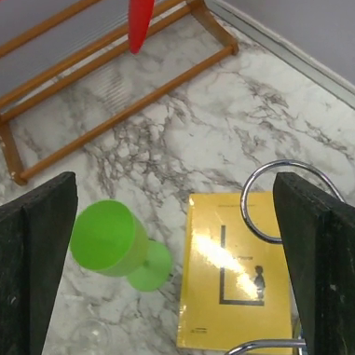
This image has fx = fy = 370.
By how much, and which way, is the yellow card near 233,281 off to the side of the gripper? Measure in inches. right: 2.5
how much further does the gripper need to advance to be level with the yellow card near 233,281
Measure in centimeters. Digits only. 8.1
